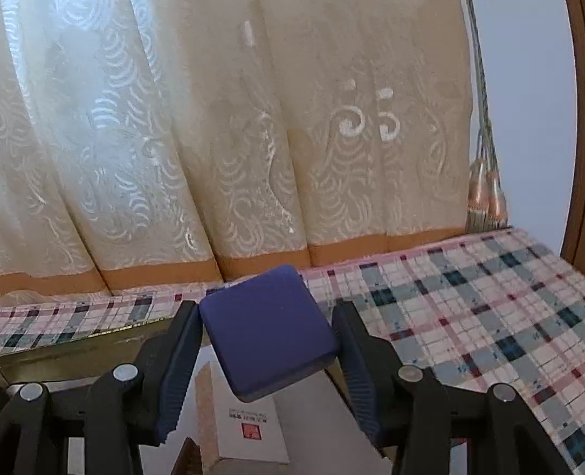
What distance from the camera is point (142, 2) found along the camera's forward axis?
0.23 meters

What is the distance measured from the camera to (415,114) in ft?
0.98

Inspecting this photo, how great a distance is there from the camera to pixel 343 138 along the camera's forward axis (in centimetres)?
30.1

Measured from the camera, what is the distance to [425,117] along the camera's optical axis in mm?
301

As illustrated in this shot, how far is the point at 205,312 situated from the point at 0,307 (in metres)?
0.45

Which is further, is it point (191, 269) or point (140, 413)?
point (191, 269)

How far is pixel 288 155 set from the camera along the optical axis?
1.010ft

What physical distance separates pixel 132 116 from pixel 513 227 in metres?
0.49

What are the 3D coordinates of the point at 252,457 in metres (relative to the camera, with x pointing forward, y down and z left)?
(0.143, 0.114, 0.018)

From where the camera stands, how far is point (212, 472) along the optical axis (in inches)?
5.46

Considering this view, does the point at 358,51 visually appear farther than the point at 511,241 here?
No

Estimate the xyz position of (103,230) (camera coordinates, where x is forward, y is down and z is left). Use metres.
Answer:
(0.323, -0.006, 0.207)

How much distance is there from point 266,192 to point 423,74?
199 millimetres

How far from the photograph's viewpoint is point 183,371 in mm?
89

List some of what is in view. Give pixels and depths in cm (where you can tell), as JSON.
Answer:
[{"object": "plaid cloth", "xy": [531, 337], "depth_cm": 22.0}, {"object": "tasselled tie-back", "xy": [485, 197]}]

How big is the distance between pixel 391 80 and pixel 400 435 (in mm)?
295

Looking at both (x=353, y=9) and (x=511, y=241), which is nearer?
(x=353, y=9)

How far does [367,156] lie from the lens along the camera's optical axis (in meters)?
0.31
